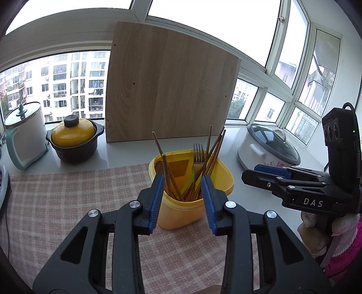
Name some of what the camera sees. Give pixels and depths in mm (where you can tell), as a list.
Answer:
- pink checked cloth (68, 203)
- yellow-lidded pot (73, 138): 291 mm
- yellow container (192, 208): 182 mm
- wooden board (167, 90): 467 mm

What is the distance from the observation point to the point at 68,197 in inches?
9.35

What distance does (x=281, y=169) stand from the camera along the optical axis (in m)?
0.163

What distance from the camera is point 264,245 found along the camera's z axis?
5.0cm

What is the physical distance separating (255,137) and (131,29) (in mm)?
541

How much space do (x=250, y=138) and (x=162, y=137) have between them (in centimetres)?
33.9

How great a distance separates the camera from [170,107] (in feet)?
1.667

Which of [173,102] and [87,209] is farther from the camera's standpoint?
[173,102]

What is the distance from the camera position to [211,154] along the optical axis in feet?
0.957

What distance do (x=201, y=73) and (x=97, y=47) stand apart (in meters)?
0.402

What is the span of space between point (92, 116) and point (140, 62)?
313mm

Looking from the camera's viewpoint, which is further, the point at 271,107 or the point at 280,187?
the point at 271,107

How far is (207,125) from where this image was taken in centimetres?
64.2

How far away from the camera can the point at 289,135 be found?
125.9cm

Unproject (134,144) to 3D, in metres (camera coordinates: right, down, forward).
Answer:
(-0.171, 0.005, 0.483)

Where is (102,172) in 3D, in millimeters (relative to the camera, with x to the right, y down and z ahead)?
(-221, 84, 337)

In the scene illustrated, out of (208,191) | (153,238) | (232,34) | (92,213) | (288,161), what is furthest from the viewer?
(232,34)

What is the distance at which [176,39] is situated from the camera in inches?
14.86
